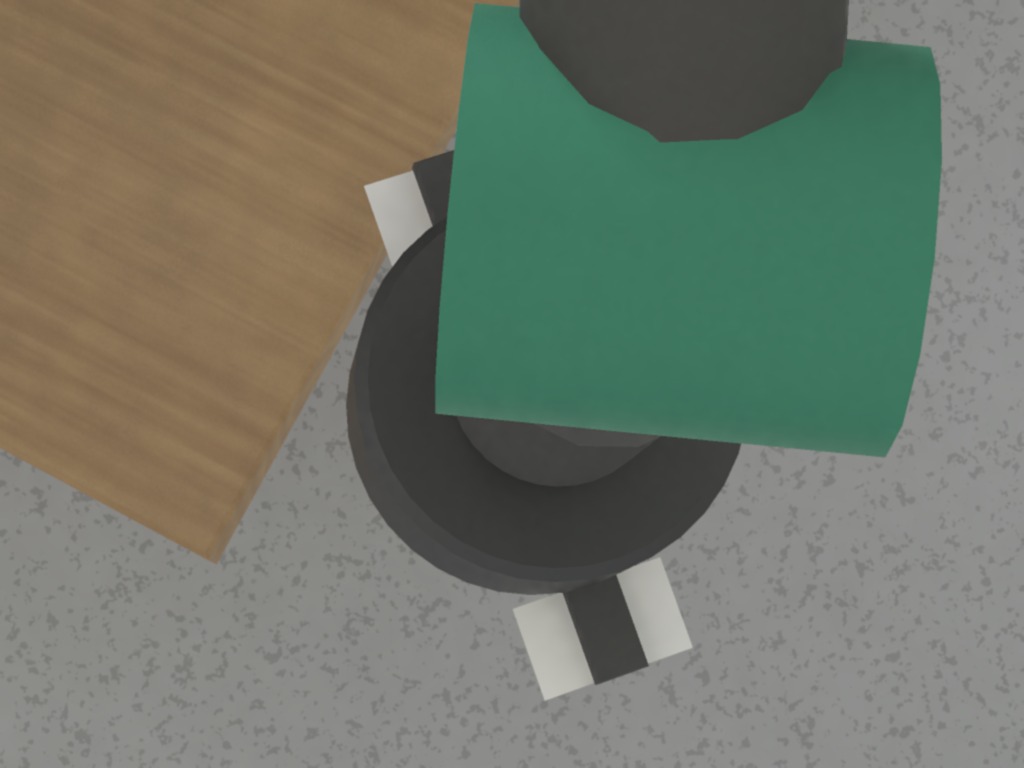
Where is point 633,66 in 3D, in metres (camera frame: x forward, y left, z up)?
(0.324, -0.017, 0.044)

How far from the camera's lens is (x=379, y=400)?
0.489m

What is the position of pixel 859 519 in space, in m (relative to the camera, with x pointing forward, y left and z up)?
(1.532, -0.227, -0.089)

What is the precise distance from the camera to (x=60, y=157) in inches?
32.91

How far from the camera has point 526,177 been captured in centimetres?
32.5

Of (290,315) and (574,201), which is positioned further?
(290,315)

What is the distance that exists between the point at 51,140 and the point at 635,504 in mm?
410

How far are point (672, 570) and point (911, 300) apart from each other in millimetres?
1210

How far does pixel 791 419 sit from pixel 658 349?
0.078ft

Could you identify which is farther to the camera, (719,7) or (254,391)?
(254,391)

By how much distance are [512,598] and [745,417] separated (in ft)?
3.911

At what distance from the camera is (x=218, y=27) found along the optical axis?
84.3 centimetres

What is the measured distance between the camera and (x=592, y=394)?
33.8 centimetres

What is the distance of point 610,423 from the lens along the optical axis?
0.348 meters

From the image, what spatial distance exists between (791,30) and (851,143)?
0.018 metres

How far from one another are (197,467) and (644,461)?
35.6 centimetres

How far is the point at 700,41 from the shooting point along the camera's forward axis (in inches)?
12.64

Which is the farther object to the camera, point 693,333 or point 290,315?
point 290,315

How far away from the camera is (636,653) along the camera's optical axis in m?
0.530

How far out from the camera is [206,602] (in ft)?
4.997

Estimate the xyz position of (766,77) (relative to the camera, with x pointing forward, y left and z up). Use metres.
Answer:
(0.325, -0.035, 0.043)
